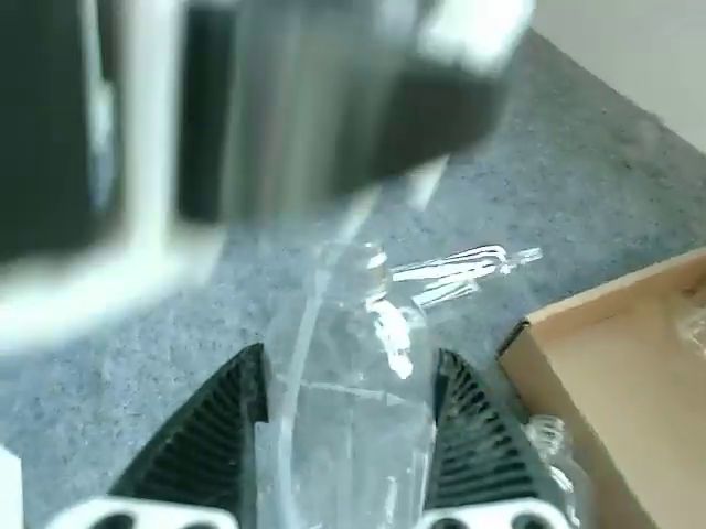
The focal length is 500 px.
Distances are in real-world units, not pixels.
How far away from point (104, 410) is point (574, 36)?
47.6 cm

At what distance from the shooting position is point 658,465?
24.6 cm

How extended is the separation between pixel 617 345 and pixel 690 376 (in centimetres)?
4.2

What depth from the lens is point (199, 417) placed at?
0.094 m

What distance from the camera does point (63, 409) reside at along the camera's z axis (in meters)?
0.227

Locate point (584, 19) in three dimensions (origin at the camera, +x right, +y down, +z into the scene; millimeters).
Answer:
(195, -220, 446)

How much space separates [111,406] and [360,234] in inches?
6.48

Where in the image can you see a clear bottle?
(355,330)

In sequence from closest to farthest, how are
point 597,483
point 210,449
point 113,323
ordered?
point 210,449
point 597,483
point 113,323

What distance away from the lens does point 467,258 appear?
314 mm

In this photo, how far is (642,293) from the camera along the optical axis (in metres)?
0.287

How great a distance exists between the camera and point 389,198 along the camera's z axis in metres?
0.337

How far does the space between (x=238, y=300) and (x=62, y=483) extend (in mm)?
113

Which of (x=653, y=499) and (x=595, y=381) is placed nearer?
(x=653, y=499)

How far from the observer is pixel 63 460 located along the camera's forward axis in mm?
215

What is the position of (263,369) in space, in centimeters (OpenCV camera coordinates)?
(-2.4, 2.4, 11.5)

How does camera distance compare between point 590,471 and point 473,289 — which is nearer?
point 590,471

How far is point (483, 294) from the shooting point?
29.8 cm
